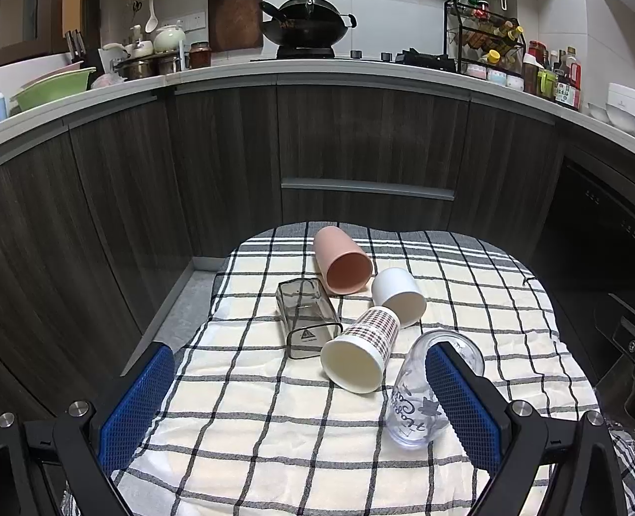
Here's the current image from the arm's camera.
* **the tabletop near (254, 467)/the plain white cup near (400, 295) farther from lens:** The plain white cup.
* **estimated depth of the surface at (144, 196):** 0.812 m.
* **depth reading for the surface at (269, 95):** 0.823 m.
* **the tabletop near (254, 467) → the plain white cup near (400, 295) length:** 0.263 m.
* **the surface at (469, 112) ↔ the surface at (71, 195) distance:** 1.108 m.
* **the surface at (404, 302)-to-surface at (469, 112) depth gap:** 0.410 m.
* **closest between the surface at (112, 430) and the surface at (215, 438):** The surface at (112, 430).
